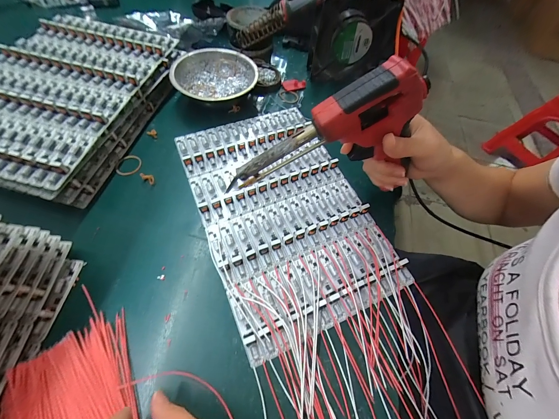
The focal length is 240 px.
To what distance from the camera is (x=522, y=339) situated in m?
0.203

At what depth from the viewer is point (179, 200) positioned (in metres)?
0.296

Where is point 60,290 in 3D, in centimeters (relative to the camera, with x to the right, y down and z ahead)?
(-21.4, 8.0, 23.3)

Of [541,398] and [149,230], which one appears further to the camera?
[149,230]

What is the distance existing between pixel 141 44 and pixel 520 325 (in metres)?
0.568

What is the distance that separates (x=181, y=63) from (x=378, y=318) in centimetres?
44.6

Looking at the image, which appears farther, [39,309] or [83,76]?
[83,76]

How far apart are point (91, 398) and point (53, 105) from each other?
31.5 cm

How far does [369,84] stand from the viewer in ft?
0.609

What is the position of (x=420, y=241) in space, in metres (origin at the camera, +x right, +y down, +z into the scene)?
(0.613, 0.140, 1.031)

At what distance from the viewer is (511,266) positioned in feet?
0.814

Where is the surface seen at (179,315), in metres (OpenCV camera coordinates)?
(-0.099, 0.105, 0.235)

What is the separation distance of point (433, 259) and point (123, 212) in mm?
503

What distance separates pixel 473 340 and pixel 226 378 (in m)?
0.293

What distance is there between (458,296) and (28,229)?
20.61 inches

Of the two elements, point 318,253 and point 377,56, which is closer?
point 318,253

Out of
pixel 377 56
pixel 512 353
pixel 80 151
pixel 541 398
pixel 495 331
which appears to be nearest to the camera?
pixel 541 398

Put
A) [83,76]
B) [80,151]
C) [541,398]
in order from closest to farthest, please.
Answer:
[541,398] < [80,151] < [83,76]

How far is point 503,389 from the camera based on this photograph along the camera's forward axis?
20.5cm

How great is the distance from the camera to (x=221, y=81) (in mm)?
396

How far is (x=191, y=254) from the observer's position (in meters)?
0.264

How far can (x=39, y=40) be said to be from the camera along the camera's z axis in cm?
35.5

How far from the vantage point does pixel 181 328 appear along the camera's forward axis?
0.230m
